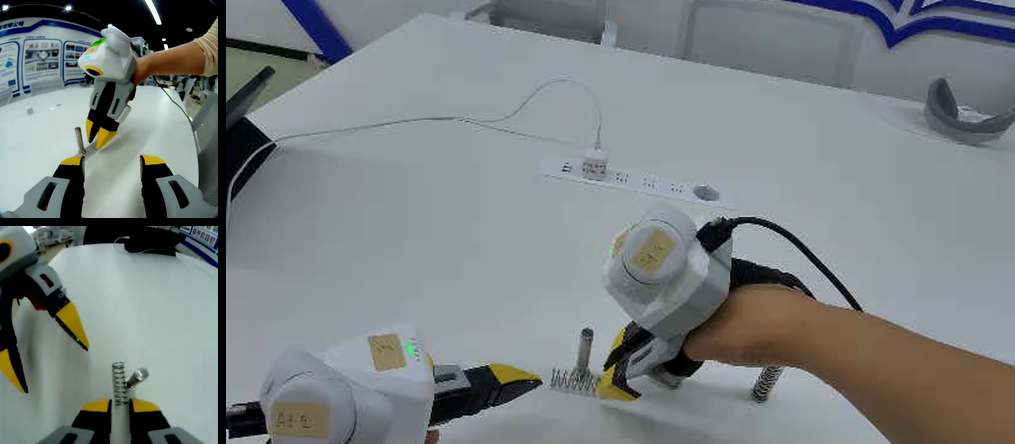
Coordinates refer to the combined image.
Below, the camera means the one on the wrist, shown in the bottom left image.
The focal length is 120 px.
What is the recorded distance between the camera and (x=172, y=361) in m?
0.15

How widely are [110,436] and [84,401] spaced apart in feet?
0.17

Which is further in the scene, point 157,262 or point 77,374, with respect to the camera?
point 157,262

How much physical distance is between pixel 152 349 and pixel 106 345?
6.6 cm

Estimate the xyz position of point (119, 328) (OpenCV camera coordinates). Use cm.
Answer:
(1.6, -1.0, 18.2)

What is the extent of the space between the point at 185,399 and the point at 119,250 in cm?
49.5

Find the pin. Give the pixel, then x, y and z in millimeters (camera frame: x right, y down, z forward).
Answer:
(136,377), at (22, 34, 89)

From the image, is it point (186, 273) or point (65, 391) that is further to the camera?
point (186, 273)

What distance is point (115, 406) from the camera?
0.12 m

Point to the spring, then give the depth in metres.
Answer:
(119, 383), 0.137 metres

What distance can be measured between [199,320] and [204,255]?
3.02m

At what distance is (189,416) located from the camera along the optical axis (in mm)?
106

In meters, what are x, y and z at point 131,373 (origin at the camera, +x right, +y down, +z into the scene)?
(0.028, 0.048, 0.146)

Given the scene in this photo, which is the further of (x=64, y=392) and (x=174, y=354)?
(x=174, y=354)

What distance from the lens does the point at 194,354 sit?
0.508 ft

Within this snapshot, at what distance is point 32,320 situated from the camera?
19.8cm

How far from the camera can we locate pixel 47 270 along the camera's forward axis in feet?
0.38

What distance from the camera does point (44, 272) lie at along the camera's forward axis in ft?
0.37

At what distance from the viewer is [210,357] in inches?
5.89
